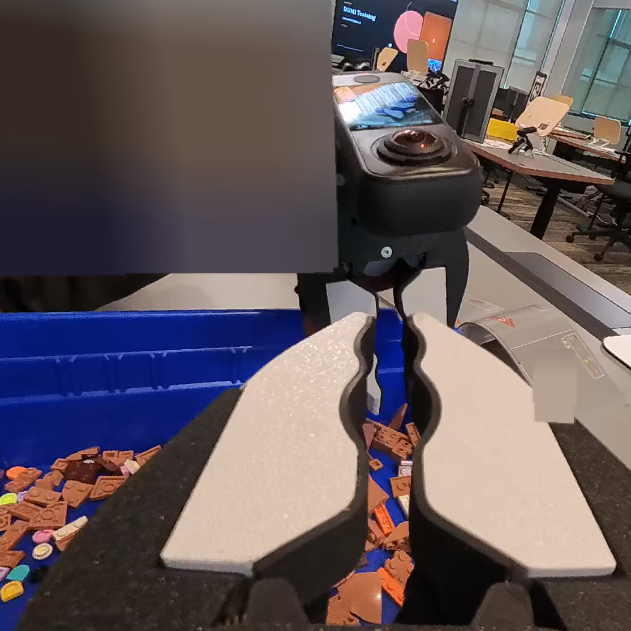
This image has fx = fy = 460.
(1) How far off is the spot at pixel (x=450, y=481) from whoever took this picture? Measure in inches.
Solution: About 2.8 in.
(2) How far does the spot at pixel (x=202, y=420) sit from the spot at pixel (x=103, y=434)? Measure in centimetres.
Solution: Looks like 24.8 cm.
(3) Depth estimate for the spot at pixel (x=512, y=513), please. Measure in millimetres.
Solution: 65 mm from the camera.
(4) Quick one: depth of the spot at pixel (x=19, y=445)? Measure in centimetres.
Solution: The spot at pixel (x=19, y=445) sits about 29.6 cm away.
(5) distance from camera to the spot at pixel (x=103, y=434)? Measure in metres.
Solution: 0.308 m from the camera.
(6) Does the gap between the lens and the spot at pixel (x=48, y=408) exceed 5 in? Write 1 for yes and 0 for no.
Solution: 1
